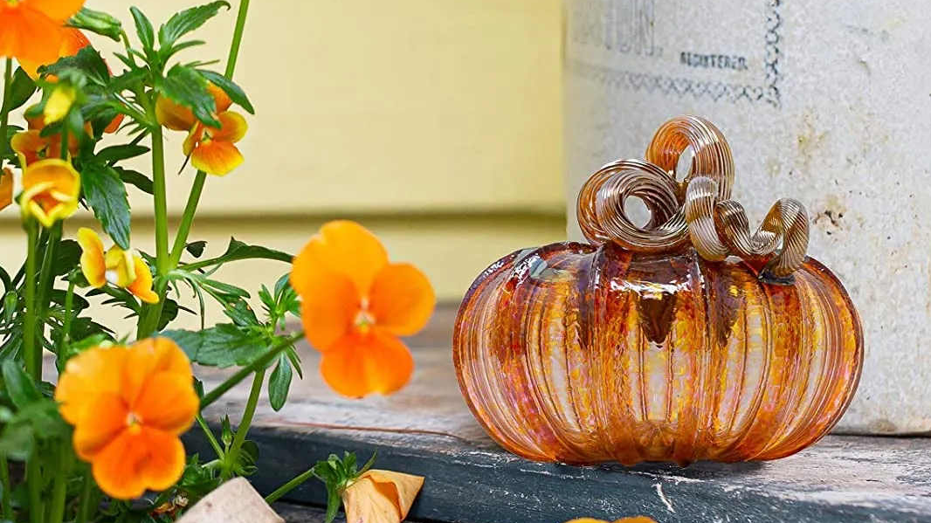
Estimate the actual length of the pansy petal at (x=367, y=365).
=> 27 millimetres.
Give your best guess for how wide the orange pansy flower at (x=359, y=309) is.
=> 38 millimetres.
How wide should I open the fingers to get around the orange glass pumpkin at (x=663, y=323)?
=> 133 millimetres.
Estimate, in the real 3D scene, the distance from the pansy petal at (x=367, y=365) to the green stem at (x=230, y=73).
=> 148 millimetres.
